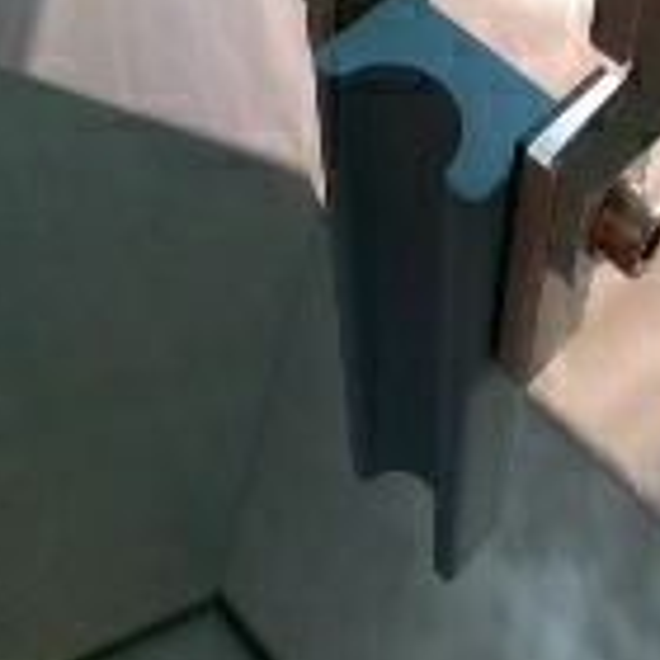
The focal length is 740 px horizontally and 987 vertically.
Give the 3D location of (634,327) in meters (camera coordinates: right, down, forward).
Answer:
(0.220, -0.002, 0.517)

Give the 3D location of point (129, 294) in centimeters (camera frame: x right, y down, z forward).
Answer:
(-10.2, -1.3, 39.5)

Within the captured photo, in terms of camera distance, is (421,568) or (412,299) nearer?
(412,299)

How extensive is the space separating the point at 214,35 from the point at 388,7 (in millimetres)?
575

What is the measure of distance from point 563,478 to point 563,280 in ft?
1.12

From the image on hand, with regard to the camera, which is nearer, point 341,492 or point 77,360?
point 77,360

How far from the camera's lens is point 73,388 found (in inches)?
14.12

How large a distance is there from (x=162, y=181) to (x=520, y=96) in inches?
13.11

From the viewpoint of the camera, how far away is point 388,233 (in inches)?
5.73

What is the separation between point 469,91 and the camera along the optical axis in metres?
0.12

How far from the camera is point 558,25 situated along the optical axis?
1.820 feet

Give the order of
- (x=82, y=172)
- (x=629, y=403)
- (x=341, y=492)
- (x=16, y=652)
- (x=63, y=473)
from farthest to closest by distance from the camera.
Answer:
1. (x=629, y=403)
2. (x=341, y=492)
3. (x=82, y=172)
4. (x=63, y=473)
5. (x=16, y=652)

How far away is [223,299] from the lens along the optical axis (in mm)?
454

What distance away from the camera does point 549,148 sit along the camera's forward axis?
0.11 meters

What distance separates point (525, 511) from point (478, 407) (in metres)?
0.31

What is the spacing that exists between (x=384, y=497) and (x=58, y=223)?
208 millimetres

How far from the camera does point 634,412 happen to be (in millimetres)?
509

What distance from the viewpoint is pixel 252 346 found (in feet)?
1.54

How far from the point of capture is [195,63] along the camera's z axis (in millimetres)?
685

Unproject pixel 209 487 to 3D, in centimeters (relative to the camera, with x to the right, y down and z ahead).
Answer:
(-6.7, 6.7, 42.3)

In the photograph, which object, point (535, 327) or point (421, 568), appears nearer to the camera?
point (535, 327)

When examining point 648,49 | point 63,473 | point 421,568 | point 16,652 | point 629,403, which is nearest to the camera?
point 648,49

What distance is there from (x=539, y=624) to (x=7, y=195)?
31.2cm
